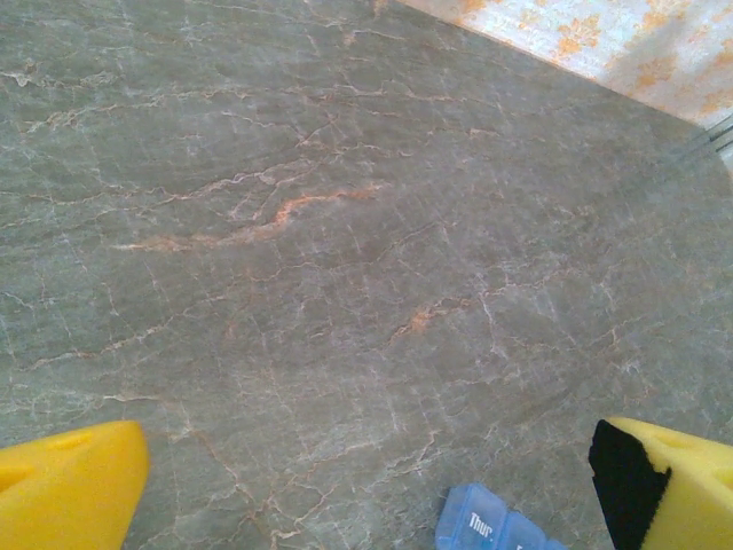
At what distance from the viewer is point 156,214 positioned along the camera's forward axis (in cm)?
25.4

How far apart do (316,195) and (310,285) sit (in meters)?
0.069

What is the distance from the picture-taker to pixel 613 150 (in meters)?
0.520

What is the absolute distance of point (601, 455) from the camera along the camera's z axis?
8.9 centimetres

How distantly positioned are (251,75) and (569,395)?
0.333 meters

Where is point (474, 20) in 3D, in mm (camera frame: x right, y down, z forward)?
(125, -280, 490)

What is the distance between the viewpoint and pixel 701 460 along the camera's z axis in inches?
2.79

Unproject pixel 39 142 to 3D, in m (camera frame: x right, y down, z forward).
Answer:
(-0.175, -0.073, 0.243)

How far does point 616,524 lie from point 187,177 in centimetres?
26.5

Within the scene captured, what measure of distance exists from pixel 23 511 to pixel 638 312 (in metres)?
0.462

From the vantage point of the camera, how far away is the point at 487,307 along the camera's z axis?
33.4 cm

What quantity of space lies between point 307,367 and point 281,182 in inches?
4.89

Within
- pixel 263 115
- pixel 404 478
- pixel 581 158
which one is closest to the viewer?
pixel 404 478

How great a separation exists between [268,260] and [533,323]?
208mm

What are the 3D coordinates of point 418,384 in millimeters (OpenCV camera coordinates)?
(36, 68, 282)

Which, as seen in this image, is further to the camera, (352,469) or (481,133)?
(481,133)

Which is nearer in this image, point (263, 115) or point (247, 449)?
point (247, 449)

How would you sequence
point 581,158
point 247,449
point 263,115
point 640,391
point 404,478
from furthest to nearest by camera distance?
point 581,158 > point 640,391 > point 263,115 > point 404,478 > point 247,449

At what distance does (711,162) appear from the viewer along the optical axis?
2.075ft

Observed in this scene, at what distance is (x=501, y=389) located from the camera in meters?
0.308

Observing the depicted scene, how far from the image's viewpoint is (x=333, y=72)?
1.207 feet

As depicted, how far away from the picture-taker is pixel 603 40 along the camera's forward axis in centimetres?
52.9

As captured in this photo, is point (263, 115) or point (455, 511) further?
point (263, 115)
